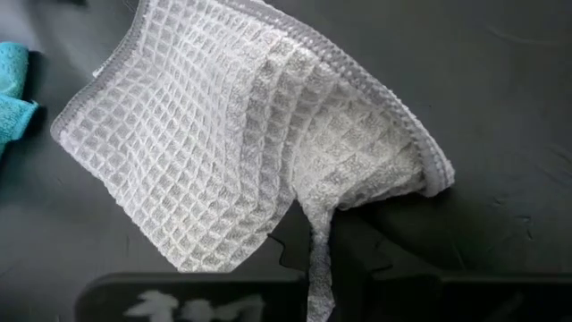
| point 276,241 z-depth (millimetres) | 71 |
| depth reading for point 504,198 (millimetres) | 86 |
| estimated depth of point 45,305 (millimetres) | 172 |
| d(point 505,100, point 475,185) (millimetres) | 29 |
| farther from viewpoint point 475,185 vs point 235,239 | point 235,239 |
| camera-to-point 505,100 distance (millimetres) | 90 |
| point 546,127 depth estimate (millimetres) | 84 |
